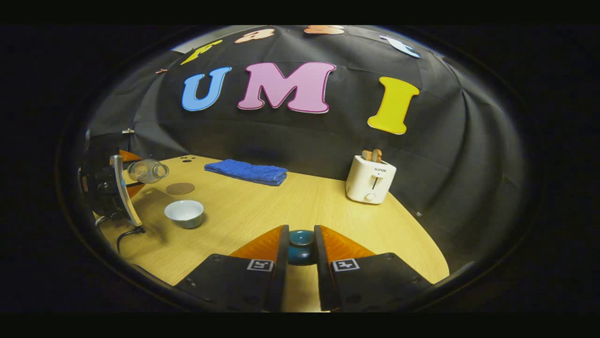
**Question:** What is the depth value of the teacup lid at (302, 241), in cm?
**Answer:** Around 12.3 cm.

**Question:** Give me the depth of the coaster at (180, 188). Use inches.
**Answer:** Around 14.4 in.

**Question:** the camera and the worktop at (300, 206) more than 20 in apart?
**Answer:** no

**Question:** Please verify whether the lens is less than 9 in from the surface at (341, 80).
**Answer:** no

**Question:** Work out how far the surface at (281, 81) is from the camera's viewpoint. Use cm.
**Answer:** It's 51.3 cm away.

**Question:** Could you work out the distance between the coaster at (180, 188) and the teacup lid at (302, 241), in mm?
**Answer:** approx 457 mm

